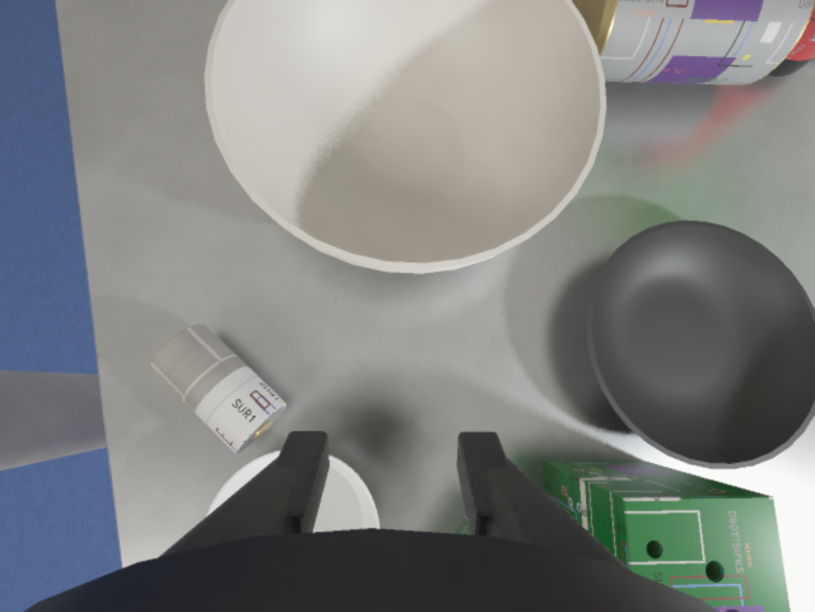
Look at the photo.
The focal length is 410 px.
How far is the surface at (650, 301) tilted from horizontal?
0°.
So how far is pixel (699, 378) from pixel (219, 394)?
27 cm.
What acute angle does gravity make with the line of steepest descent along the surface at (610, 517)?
0°.
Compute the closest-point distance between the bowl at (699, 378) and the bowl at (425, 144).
5 cm.
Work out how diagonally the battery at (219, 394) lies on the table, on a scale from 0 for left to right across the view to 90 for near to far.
42°.
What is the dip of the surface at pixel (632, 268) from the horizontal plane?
38°.
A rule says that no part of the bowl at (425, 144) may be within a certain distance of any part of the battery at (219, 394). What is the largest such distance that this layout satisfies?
7 cm.
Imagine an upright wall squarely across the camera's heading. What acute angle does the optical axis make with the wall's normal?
78°.
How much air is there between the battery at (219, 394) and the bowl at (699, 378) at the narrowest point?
16 cm.
